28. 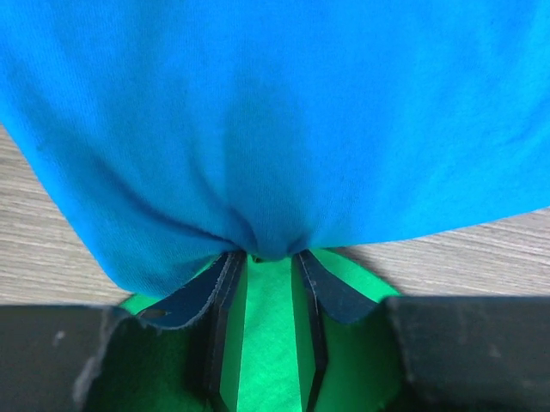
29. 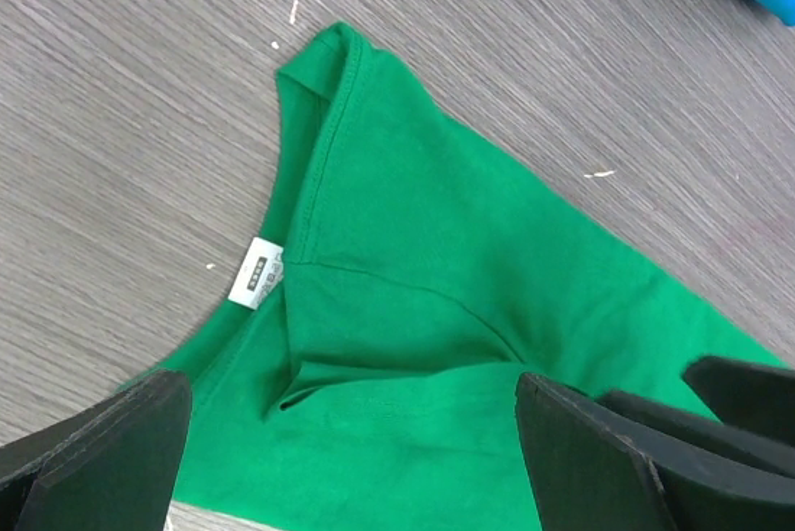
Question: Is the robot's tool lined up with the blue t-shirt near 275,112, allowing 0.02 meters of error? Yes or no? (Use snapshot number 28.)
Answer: No

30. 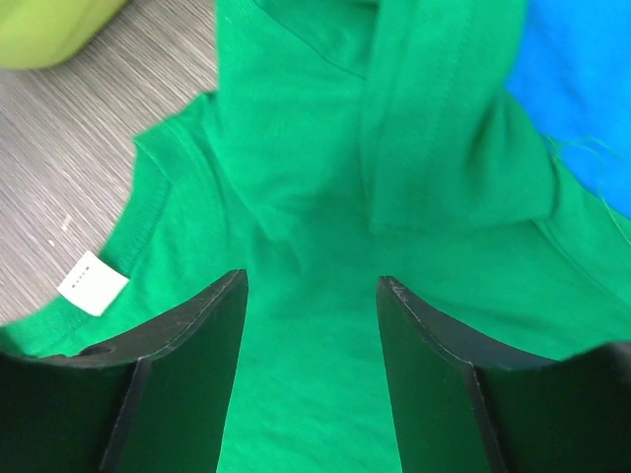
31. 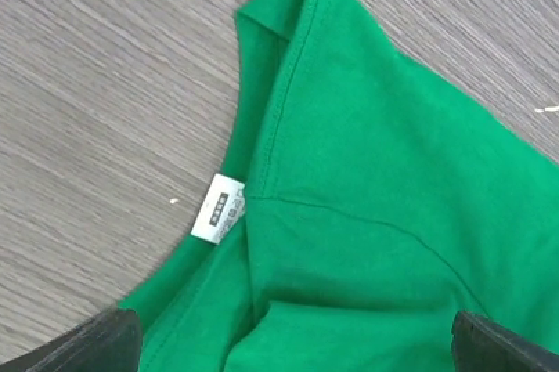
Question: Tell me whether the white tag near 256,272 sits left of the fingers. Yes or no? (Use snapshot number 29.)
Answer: Yes

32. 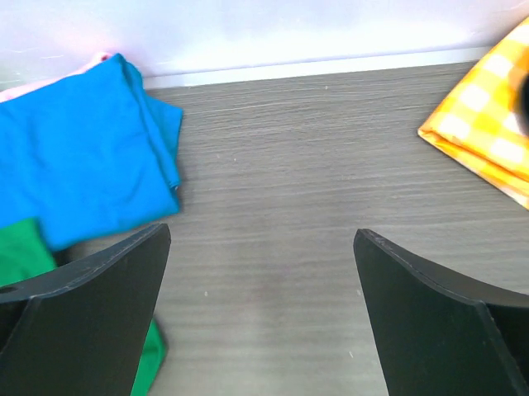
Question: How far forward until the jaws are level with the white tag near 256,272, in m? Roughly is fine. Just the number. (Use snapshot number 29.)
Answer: 0.10

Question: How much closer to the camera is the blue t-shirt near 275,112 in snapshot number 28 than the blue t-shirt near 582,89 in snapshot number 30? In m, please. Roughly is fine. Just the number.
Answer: 0.03

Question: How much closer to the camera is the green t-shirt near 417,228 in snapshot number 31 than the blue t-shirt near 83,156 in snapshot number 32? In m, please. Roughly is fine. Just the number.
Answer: 0.06

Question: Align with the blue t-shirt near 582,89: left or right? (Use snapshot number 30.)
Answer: right

